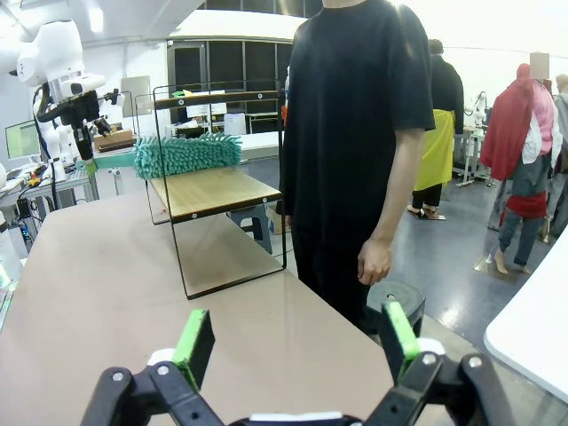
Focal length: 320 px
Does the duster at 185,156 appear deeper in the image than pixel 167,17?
No

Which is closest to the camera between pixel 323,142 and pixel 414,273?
Pixel 323,142

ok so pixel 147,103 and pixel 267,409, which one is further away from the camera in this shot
Pixel 147,103

